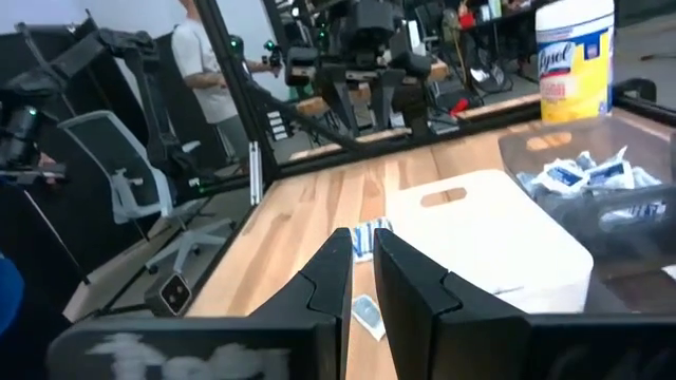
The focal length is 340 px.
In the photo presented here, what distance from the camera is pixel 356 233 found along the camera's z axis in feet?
1.677

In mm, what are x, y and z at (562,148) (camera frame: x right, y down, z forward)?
(298, -54, 451)

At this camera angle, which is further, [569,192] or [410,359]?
[569,192]

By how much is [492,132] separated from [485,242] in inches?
16.64

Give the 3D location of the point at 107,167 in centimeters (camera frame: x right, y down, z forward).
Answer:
(-137.4, -12.9, 204.7)

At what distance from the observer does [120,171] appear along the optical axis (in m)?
2.045

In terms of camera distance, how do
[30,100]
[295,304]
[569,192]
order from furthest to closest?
[30,100], [569,192], [295,304]

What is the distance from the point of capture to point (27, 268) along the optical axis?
2.251 meters

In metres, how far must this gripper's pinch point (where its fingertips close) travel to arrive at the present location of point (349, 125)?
0.319

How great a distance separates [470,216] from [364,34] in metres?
0.252

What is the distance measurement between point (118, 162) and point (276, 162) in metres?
1.631

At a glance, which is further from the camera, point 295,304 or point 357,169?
point 357,169

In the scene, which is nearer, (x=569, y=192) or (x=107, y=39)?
(x=569, y=192)

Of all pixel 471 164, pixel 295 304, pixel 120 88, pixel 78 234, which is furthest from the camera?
pixel 120 88

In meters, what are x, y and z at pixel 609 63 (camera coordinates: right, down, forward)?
(0.455, -0.208, 0.567)

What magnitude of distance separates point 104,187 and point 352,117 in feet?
10.110

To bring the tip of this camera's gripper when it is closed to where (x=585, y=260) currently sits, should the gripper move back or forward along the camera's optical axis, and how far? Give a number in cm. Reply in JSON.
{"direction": "forward", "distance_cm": 13.4}

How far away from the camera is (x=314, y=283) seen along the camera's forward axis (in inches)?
2.75

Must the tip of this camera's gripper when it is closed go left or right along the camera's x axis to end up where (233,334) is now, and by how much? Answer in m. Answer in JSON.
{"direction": "left", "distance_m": 0.021}

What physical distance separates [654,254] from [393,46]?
34.6cm

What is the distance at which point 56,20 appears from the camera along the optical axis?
2.915 m

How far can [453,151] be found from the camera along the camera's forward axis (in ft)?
2.264

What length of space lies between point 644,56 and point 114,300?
5.003 m

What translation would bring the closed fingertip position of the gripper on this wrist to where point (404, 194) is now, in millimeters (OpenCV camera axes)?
(71, -11, 309)

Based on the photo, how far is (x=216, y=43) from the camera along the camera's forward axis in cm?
72.4

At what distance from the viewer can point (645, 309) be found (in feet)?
0.915

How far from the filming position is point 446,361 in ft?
0.191
